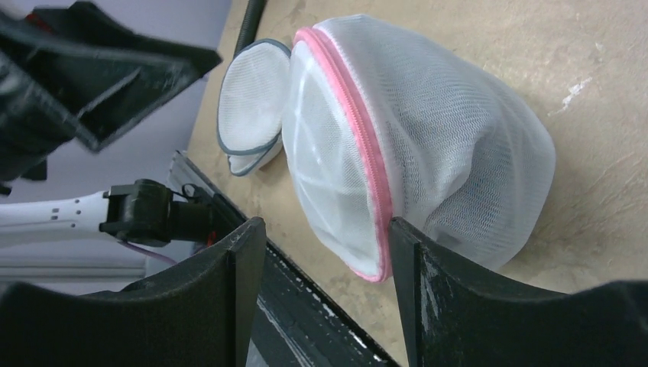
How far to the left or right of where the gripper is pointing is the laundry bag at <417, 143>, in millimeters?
About 40 mm right.
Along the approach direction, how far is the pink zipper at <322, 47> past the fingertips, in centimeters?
Approx. 6.4 cm.
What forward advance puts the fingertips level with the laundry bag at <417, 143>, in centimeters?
I'd say 2.4 cm.
